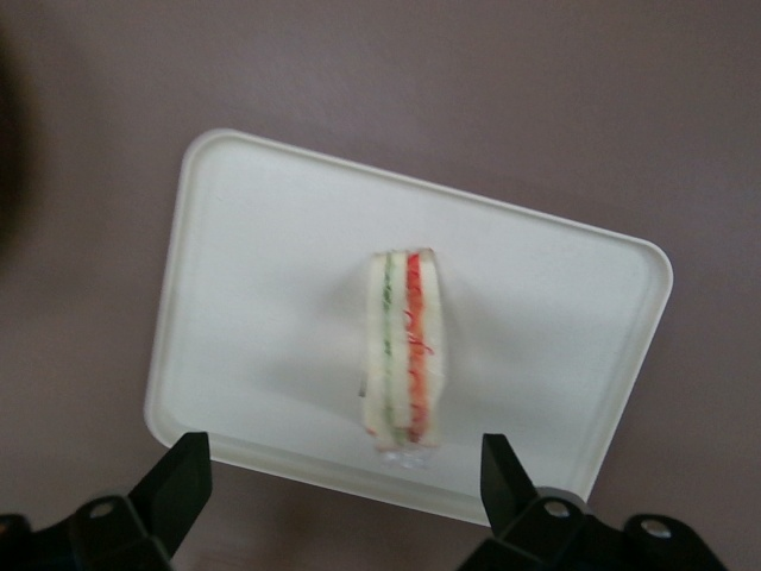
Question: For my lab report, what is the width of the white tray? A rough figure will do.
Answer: Approximately 11 in

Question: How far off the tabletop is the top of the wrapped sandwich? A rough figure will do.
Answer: Approximately 2 in

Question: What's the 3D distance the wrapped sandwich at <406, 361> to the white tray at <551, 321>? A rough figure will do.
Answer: Approximately 5 in

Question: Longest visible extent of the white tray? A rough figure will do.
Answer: Approximately 15 in

